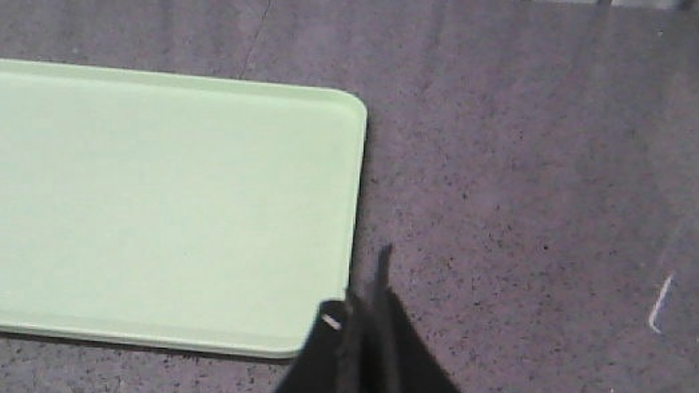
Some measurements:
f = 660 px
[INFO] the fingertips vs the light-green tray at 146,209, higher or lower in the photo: Lower
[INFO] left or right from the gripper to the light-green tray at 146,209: Left
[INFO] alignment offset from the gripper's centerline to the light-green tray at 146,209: Left: 137 millimetres and down: 105 millimetres
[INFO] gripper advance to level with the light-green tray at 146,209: 294 millimetres
